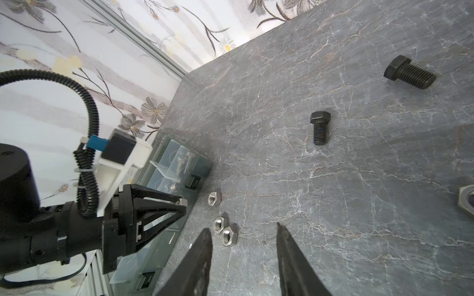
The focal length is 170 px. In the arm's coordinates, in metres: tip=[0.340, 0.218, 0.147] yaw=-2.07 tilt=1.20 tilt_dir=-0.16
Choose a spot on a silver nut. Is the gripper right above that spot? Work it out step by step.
Silver nut: pixel (229, 233)
Where the gripper would land: (323, 249)
Offset right in the picture ~ -0.137 m
Offset up in the picture ~ 0.026 m
Picture right, in the arm's axes = (cos(yaw), sin(yaw)) = (cos(-2.07), sin(-2.07)) = (-0.479, -0.878)
Picture up, in the arm's axes = (-sin(yaw), cos(yaw)) = (0.878, -0.479)
Move = offset right * picture right + offset up * picture up = -0.137 * (-0.479, -0.878) + 0.026 * (0.878, -0.479) = (0.088, 0.108) m
New position = tip + move = (0.340, 0.218) + (0.088, 0.108) = (0.428, 0.326) m
Length of the move = sqrt(0.088**2 + 0.108**2) = 0.139 m
Lined up (within 0.02 m)? 0.139 >= 0.02, so no
